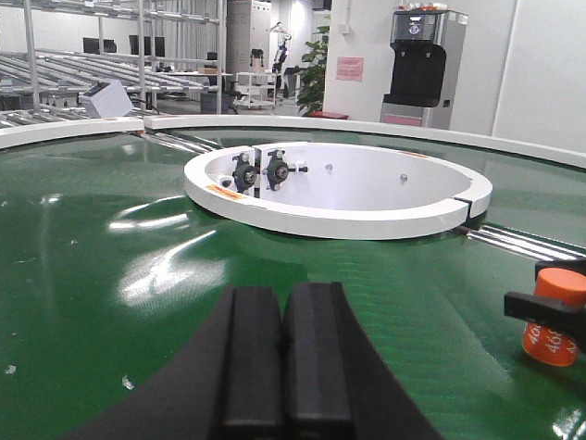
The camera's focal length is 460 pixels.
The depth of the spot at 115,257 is 55 cm.
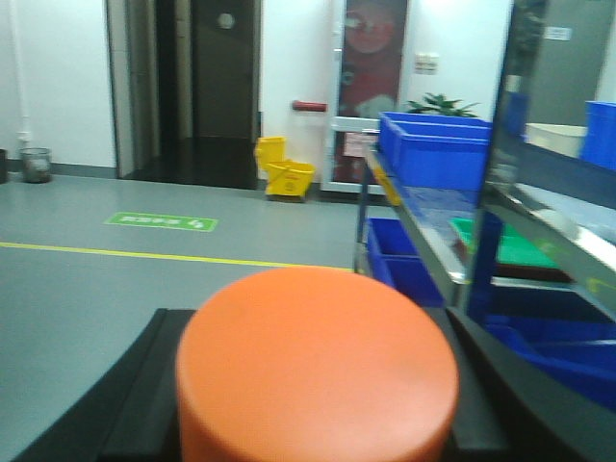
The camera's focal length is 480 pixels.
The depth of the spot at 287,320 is 8 cm.
